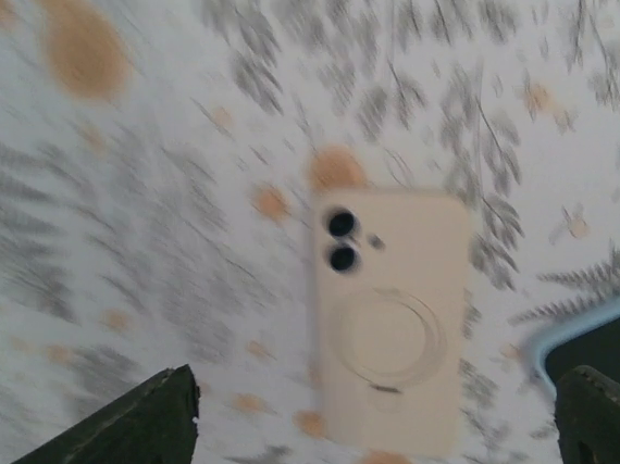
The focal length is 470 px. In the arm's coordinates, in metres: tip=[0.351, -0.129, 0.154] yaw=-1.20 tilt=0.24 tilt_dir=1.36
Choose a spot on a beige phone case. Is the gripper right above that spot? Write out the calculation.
Beige phone case: pixel (393, 302)
Going straight down, the gripper lands at: (435, 208)
Error right in the picture ≈ -0.020 m
Error up in the picture ≈ -0.052 m
Picture right, in the arm's axes = (cos(yaw), sin(yaw)) = (cos(-1.20), sin(-1.20)) = (0.362, -0.932)
Picture up, in the arm's axes = (-sin(yaw), cos(yaw)) = (0.932, 0.362)
Move = error right × picture right + error up × picture up = -0.020 × (0.362, -0.932) + (-0.052) × (0.932, 0.362) = (-0.056, 0.000) m
Goal = tip + move = (0.351, -0.129) + (-0.056, 0.000) = (0.295, -0.129) m
Length of the move = √((-0.056)² + 0.000²) = 0.056 m
Lined up (within 0.02 m)? 0.056 ≥ 0.02, so no
